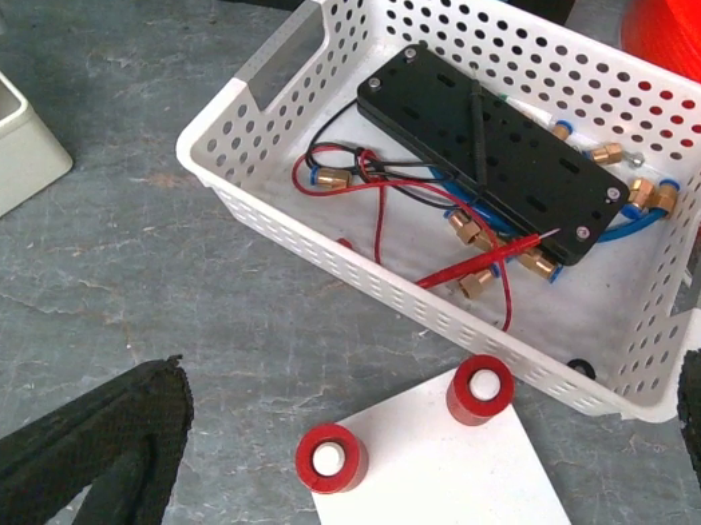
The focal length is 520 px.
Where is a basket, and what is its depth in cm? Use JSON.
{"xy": [608, 314], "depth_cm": 33.7}
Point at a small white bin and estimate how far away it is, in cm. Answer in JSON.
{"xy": [27, 158], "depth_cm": 34.0}
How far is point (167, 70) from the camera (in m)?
0.417
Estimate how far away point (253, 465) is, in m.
0.292
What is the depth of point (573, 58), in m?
0.351
